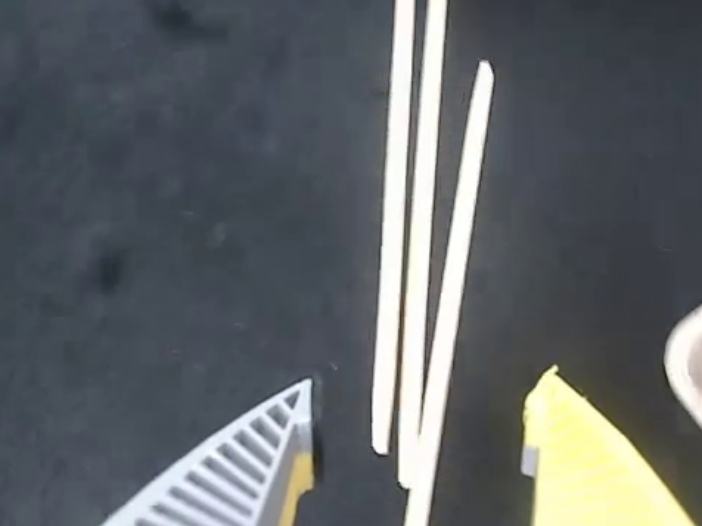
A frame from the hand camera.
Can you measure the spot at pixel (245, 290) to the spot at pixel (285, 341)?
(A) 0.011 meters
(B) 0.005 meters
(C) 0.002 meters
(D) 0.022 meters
D
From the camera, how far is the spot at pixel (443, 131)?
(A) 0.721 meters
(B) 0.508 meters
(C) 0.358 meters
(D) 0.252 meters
D
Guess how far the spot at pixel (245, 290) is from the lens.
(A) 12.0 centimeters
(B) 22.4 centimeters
B
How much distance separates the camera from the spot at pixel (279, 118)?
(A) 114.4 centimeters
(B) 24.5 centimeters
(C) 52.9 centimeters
B
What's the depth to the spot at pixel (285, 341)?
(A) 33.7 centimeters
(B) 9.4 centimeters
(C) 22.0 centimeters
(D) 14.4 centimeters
C
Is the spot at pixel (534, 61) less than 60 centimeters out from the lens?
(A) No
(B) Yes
B
